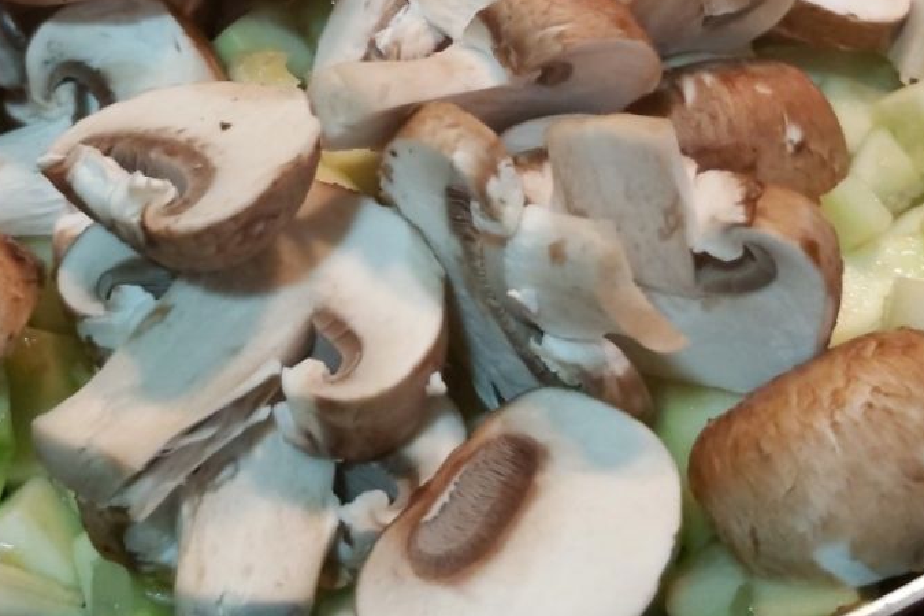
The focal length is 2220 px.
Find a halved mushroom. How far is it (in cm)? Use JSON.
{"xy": [500, 69], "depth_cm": 33.5}
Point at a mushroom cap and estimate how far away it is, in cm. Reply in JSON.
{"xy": [520, 552], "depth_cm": 31.4}
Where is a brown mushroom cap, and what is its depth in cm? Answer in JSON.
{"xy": [856, 460], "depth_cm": 30.7}
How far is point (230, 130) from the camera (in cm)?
32.2
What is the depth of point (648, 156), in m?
0.315
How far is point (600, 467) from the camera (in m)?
0.319
